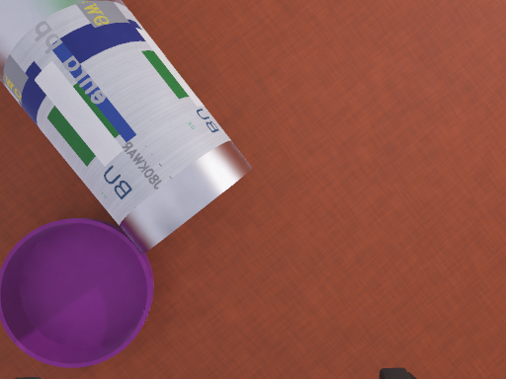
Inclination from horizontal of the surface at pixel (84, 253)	0°
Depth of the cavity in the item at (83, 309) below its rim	0.012 m
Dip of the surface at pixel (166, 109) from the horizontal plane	32°
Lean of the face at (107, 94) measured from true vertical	84°
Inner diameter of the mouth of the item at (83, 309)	0.065 m
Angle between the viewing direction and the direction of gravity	5°
